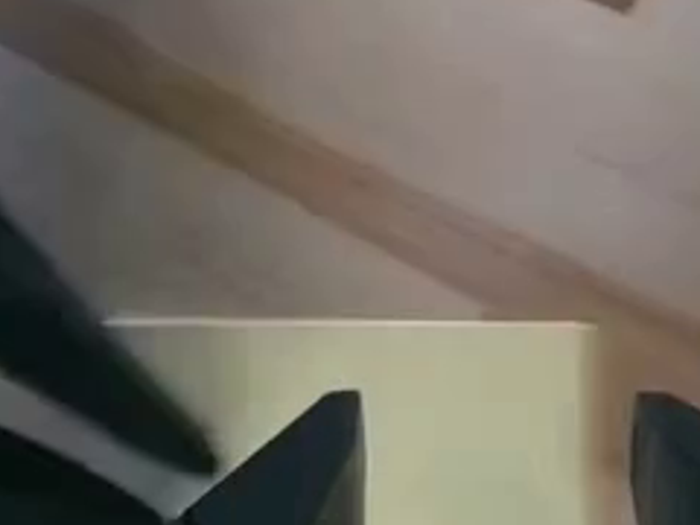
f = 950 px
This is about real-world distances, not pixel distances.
Query: how far apart point (263,62) and point (167,252)
Tell me briefly.
Result: About 1.3 inches, straight-line.
Query: How far does point (325,13) lie from the point of view of this shot? Tell me briefly.
Result: Depth: 5.5 inches.
Query: I want to know how far point (392,48) is from the camera. Tell me briefly.
Result: That's 5.4 inches.
